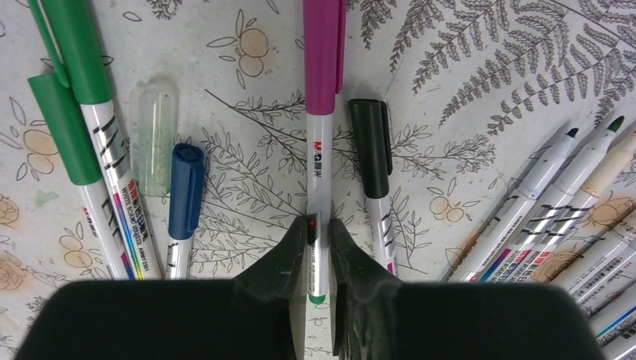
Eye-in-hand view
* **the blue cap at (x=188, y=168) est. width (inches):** 0.5
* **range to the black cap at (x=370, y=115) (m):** 0.119
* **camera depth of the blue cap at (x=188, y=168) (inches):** 4.9
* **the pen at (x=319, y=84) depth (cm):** 11.1
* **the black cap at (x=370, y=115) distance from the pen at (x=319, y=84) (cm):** 2.2
